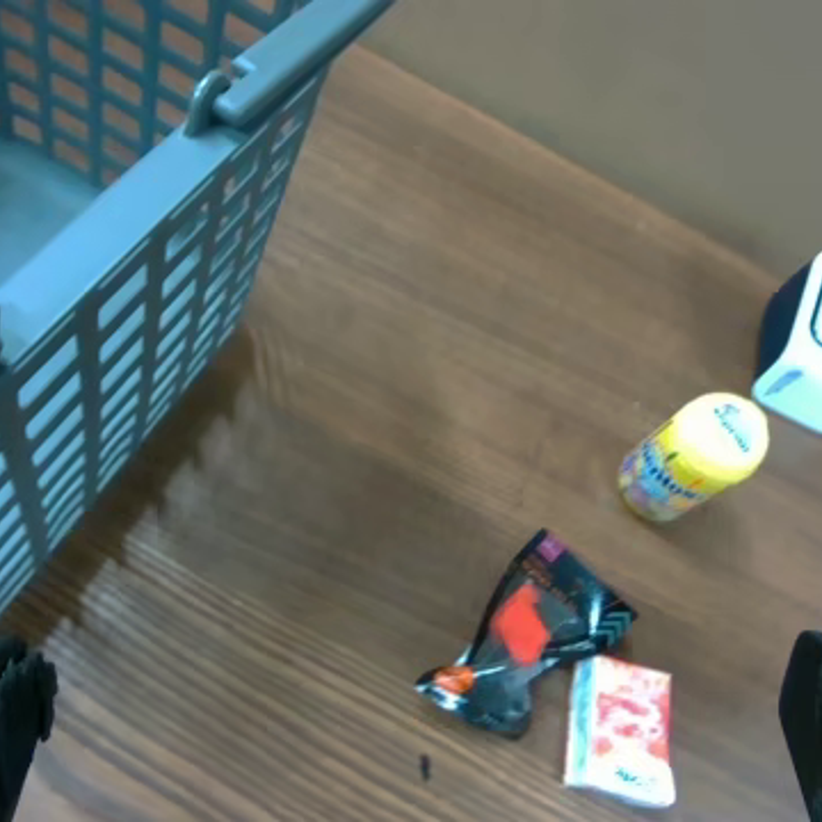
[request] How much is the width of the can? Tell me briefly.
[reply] Roughly 53mm.
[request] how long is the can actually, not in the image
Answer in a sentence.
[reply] It measures roughly 106mm.
